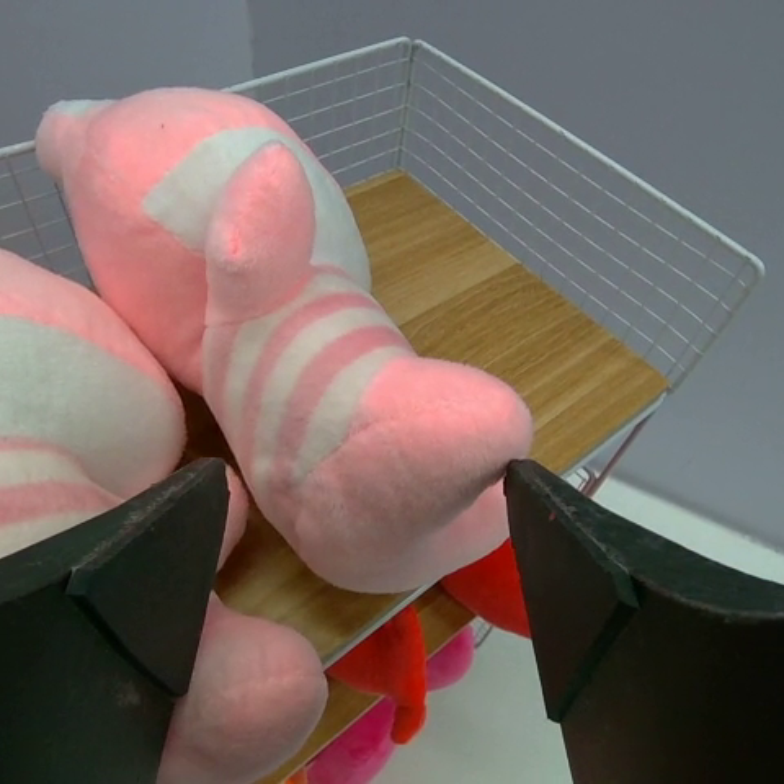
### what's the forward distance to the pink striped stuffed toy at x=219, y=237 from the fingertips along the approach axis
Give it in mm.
42 millimetres

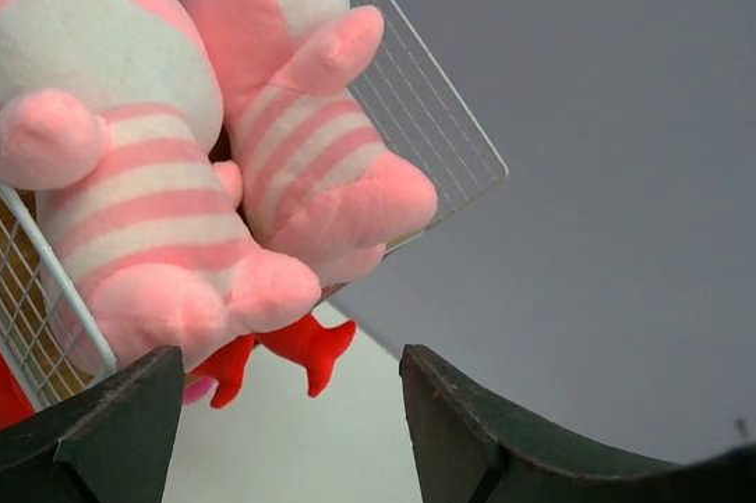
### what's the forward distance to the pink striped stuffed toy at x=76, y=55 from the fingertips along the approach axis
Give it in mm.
85 millimetres

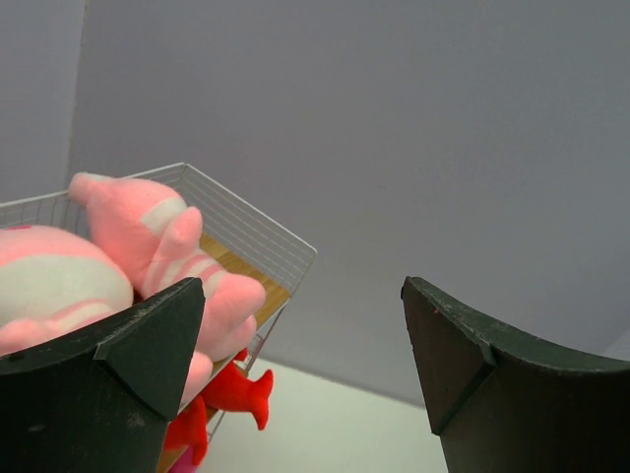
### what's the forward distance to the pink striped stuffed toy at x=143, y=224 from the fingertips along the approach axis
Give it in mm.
119 millimetres

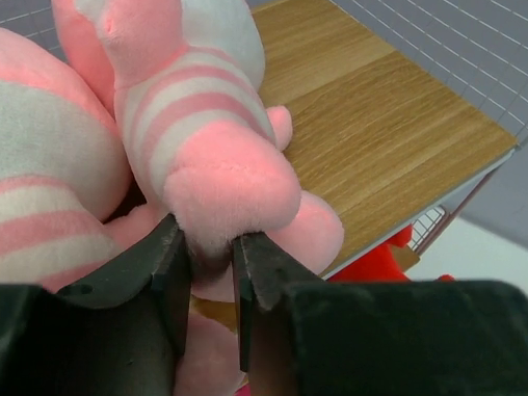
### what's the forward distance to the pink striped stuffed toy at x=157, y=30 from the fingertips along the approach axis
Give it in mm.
32 millimetres

